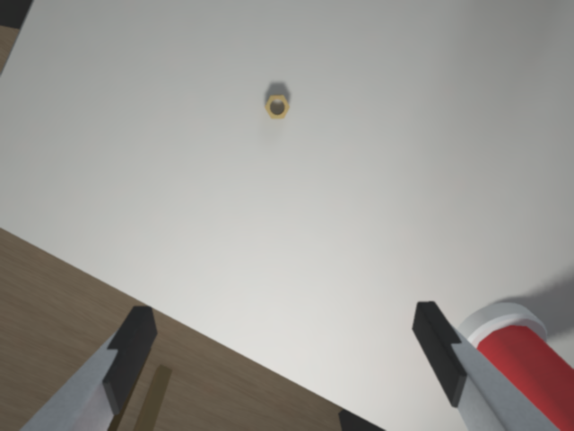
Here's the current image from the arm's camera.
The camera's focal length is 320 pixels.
**Tell me which of the nut near <284, 110> and point <201, 227> is more distant from the lens.**
Point <201, 227>

**Tell me which of point <410, 80> and point <148, 412> is more distant from the lens.**
Point <148, 412>

**Tell me which of point <387, 249> and point <470, 80> is more distant from the lens.**
Point <387, 249>

**Depth reading at point <456, 97>, in centimetres? Roughly is fine. Write numbers in words.**
Twenty-four centimetres

**Please tell me the depth of point <502, 138> as seen from the camera. Give it in centimetres. Roughly is fine. Write numbers in words.**
Twenty-six centimetres

**I want to know how far point <148, 412> is from point <502, 138>. Give it in centimetres. Roughly is fine. Write numbers in words.**
One hundred sixty-two centimetres

**need distance the nut near <284, 110> to point <387, 249>
Give it in centimetres. Roughly is fine. Write numbers in words.**
Sixteen centimetres

